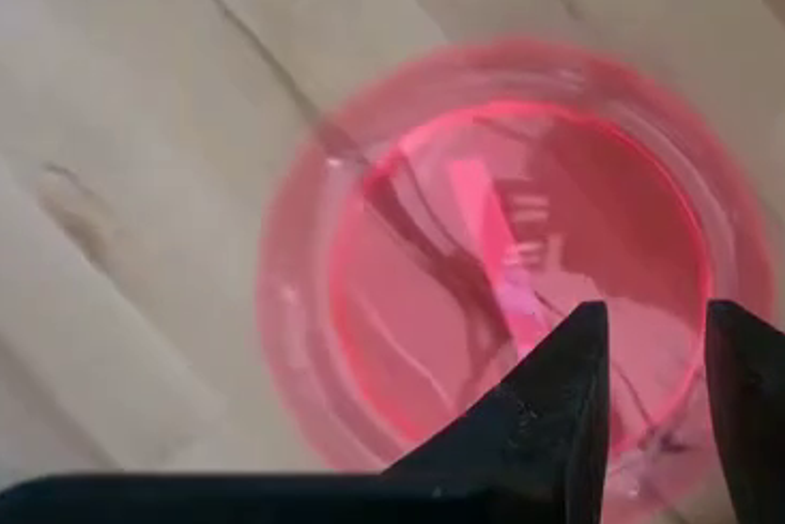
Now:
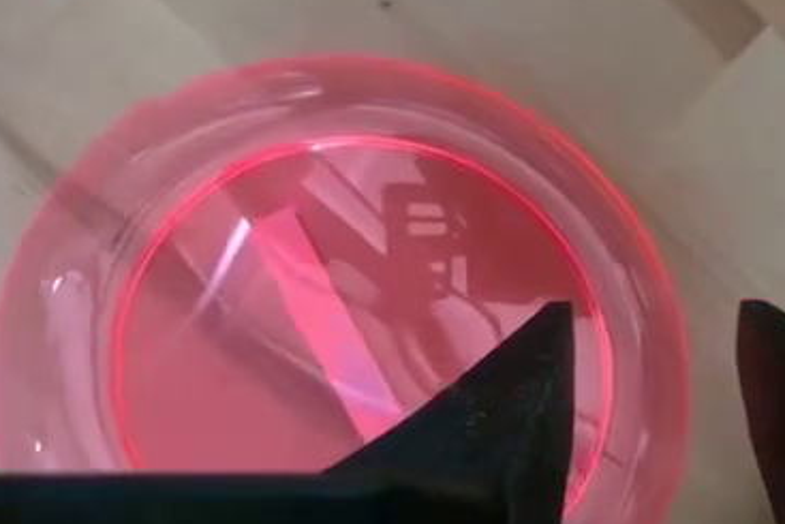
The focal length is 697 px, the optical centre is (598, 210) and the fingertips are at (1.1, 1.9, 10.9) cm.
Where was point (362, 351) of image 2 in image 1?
[523, 276]
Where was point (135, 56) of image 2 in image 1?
[385, 32]
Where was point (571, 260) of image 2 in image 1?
[692, 219]
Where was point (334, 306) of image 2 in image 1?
[507, 239]
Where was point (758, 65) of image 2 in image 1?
out of view
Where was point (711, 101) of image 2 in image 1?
out of view
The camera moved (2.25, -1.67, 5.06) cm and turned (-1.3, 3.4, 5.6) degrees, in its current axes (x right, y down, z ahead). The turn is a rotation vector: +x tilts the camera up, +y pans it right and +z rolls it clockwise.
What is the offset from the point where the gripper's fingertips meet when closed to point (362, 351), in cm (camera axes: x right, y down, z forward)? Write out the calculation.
Match in image 1: (523, 276)
Lens distortion: small
Corrected for the turn = (523, 276) rotated by (1.3, -3.4, -5.6) degrees = (487, 270)
Parallax in x = 487 - 362 = 125 px
Pixels from centre = 487 - 598 = -111 px
Depth = (focal length * move right - pixels from centre * move ahead) / parallax = (697 * 2.25 - (-111) * 5.06) / 125 = (1568.25 - (-561.66)) / 125 = 2129.91 / 125 = 17.0 cm
Right of the camera = (x - centre x) * depth / focal length = (362 - 598) * 17.0 / 697 = -5.8 cm
Down from the camera = (y - centre y) * depth / focal length = (351 - 210) * 17.0 / 697 = 3.4 cm
From the fingertips = (right, down, depth) - fingertips = (-5.8, 3.4, 17.0) - (1.1, 1.9, 10.9) = (-6.9, 1.5, 6.1) cm
Between the fingers? no
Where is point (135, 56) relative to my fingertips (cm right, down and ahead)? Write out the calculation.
Match in image 1: (385, 32)
Lens distortion: small
Corrected for the turn = (385, 32) rotated by (1.3, -3.4, -5.6) degrees = (320, 35)
Parallax in x = 320 - 135 = 185 px
Pixels from centre = 320 - 598 = -278 px
Depth = (focal length * move right - pixels from centre * move ahead) / parallax = (697 * 2.25 - (-278) * 5.06) / 185 = (1568.25 - (-1406.68)) / 185 = 2974.93 / 185 = 16.1 cm
Right of the camera = (x - centre x) * depth / focal length = (135 - 598) * 16.1 / 697 = -10.7 cm
Down from the camera = (y - centre y) * depth / focal length = (56 - 210) * 16.1 / 697 = -3.6 cm
From the fingertips = (right, down, depth) - fingertips = (-10.7, -3.6, 16.1) - (1.1, 1.9, 10.9) = (-11.8, -5.5, 5.2) cm
Between the fingers? no
